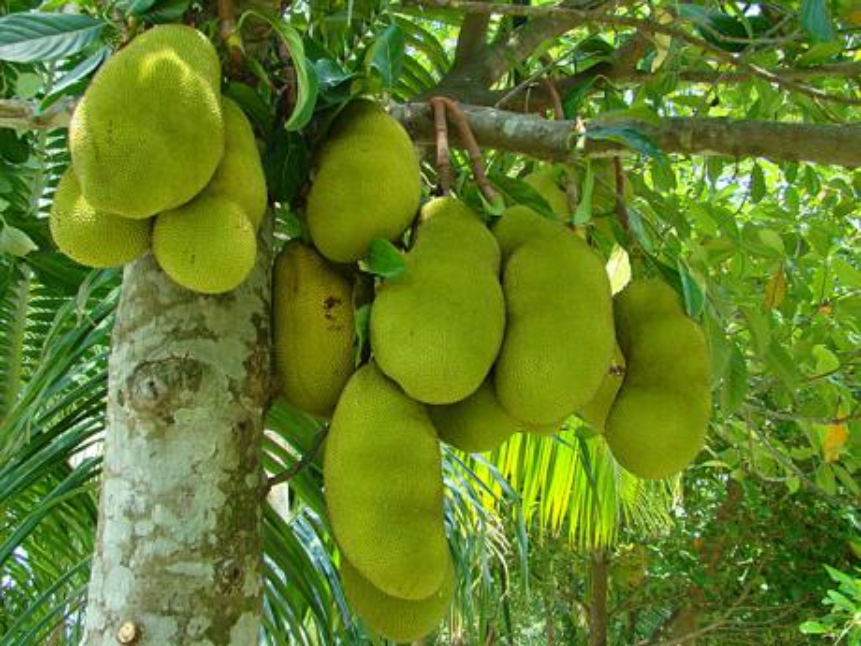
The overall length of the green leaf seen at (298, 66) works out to twenty centimetres.
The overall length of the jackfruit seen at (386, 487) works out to forty-one centimetres.
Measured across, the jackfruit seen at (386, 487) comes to twenty centimetres.
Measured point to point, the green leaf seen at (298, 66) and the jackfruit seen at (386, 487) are seventy-four centimetres apart.
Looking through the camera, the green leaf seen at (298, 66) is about two hundred sixty-three centimetres away.
